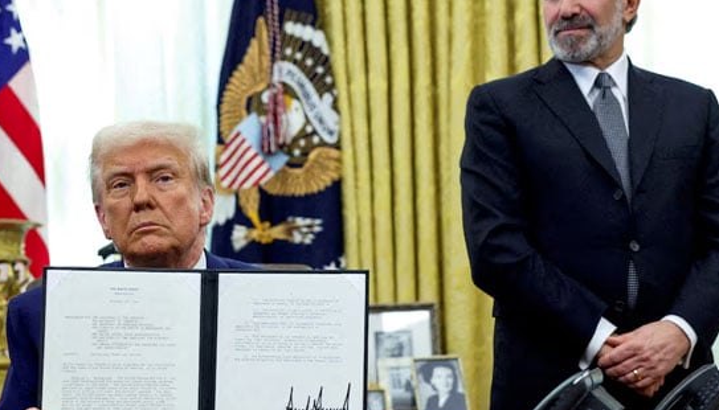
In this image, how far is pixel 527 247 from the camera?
9.25 feet

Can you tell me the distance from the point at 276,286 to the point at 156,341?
8.5 inches

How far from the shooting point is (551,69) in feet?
10.1

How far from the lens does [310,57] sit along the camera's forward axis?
16.4ft

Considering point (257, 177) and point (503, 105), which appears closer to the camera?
point (503, 105)

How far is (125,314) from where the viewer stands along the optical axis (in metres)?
2.05

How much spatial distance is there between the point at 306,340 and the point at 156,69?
3.17 m

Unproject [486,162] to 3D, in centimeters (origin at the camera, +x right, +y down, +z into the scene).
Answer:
(30, -10, 296)

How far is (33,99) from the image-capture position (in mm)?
4954

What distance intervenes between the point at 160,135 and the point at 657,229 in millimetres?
1181

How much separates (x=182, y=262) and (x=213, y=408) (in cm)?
51

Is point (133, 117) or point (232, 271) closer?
point (232, 271)

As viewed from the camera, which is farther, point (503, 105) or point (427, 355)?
point (427, 355)

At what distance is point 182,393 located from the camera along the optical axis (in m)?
2.03

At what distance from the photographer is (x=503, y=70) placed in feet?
16.2

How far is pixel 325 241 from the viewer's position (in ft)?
16.3

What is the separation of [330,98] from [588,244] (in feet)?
7.42

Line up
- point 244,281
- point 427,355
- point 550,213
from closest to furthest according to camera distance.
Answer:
point 244,281 → point 550,213 → point 427,355

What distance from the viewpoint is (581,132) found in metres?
2.93

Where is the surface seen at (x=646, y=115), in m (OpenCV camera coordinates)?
(0.70, -0.22, 2.99)

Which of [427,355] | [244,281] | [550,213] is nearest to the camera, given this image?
[244,281]

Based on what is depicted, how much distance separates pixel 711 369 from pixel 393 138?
2.82m

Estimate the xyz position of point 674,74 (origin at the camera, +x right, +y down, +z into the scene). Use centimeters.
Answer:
(128, -53, 500)
